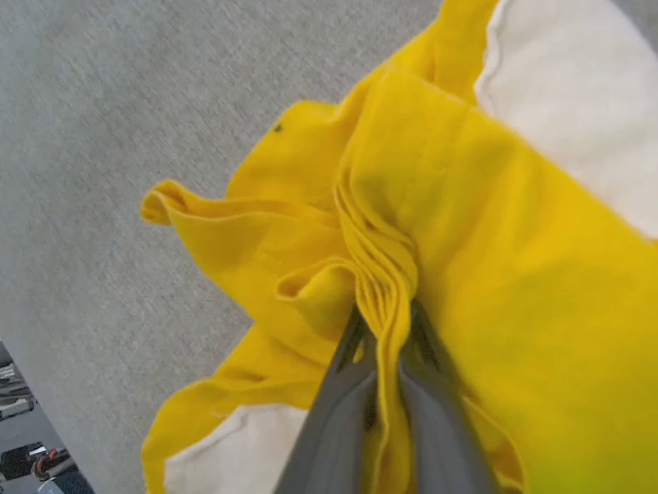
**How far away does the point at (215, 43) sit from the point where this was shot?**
14.1 centimeters

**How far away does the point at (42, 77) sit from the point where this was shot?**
16.6 centimeters

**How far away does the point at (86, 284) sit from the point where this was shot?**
15.8 centimeters

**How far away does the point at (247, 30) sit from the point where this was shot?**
13.7 centimeters

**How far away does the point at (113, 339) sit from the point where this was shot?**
15.3 centimeters

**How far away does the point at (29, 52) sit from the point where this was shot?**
16.9 centimeters

